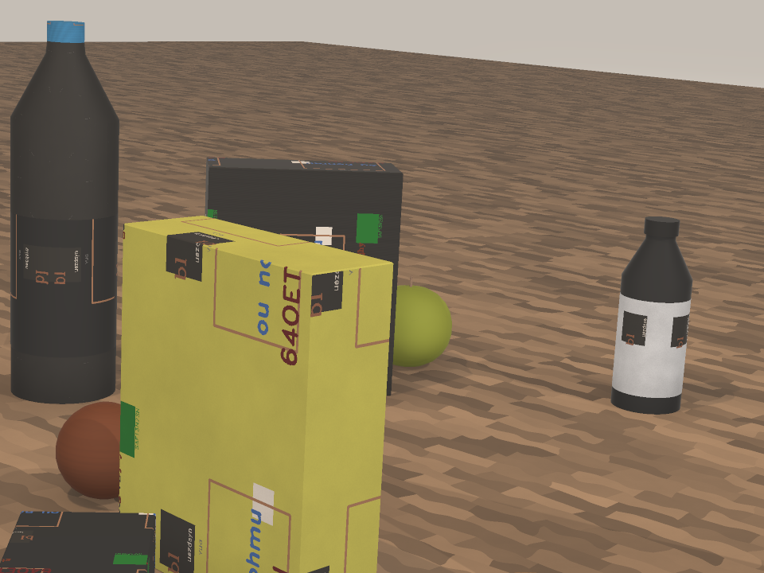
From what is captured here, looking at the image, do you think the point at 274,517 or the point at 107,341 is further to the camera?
the point at 107,341

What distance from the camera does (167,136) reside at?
10.118 feet

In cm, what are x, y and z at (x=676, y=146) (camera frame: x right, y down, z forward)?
(67.6, -32.0, 339.7)

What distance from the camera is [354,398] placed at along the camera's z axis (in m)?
0.815

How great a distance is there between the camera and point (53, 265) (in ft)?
3.948

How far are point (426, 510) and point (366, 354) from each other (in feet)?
0.819

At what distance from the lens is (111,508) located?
1.005 m

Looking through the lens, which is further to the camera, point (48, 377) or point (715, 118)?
point (715, 118)

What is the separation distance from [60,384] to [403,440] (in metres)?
0.289

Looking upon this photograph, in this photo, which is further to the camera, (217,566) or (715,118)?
(715,118)

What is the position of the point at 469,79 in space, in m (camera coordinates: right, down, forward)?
(0.308, -0.726, 5.183)

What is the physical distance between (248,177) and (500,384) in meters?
0.308

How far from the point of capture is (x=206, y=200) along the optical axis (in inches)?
50.15

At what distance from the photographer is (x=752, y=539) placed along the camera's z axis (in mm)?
1009

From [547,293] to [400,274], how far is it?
18.6 cm

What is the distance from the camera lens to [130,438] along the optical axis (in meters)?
0.911

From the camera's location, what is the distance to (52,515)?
806 mm
